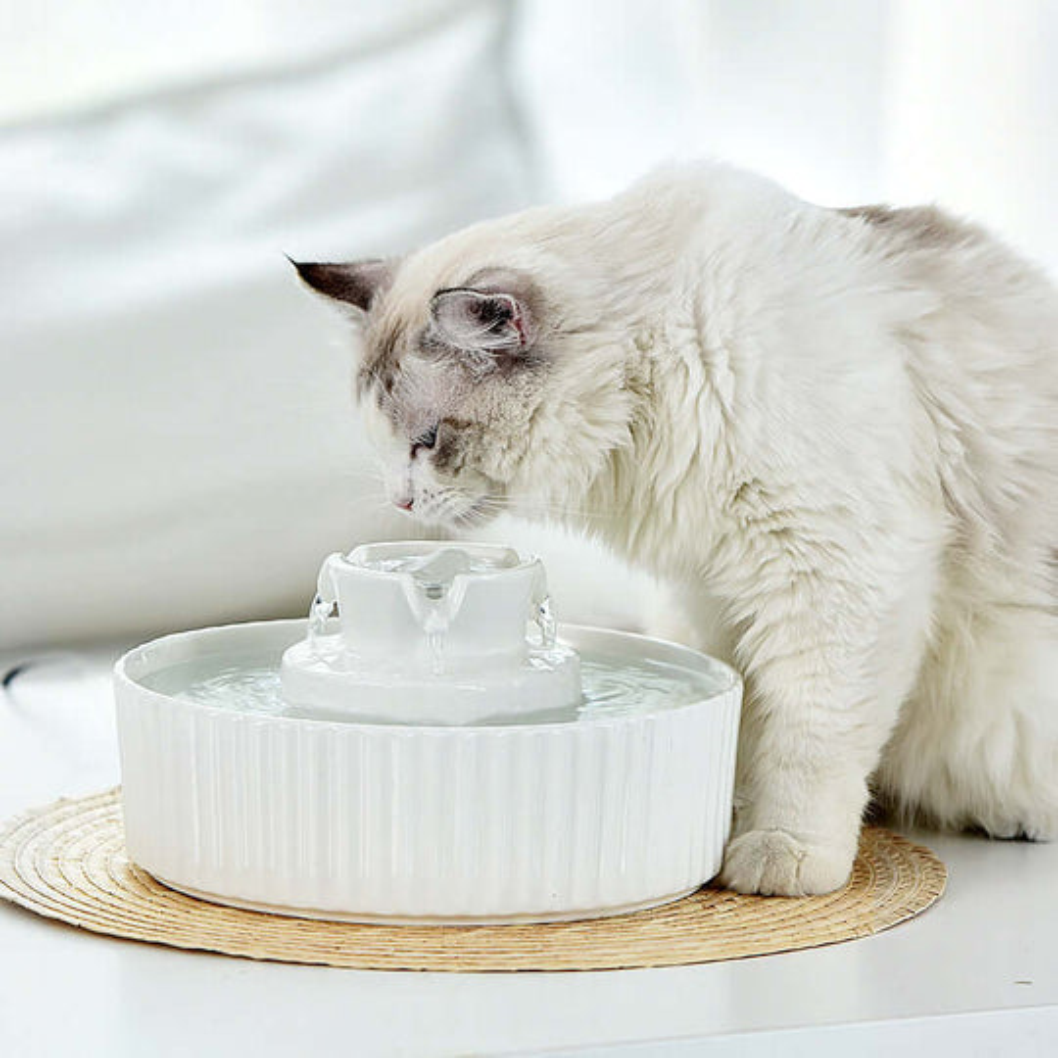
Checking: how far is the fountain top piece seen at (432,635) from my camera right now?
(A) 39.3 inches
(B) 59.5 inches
A

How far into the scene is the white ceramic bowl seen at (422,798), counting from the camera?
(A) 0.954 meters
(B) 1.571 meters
A

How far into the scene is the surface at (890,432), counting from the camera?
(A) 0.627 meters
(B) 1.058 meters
B

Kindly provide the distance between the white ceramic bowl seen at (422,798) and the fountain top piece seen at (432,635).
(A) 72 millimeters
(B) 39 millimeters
A

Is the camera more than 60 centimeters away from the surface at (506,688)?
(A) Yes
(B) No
A

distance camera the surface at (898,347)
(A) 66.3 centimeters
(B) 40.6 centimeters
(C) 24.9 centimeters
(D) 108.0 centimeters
D

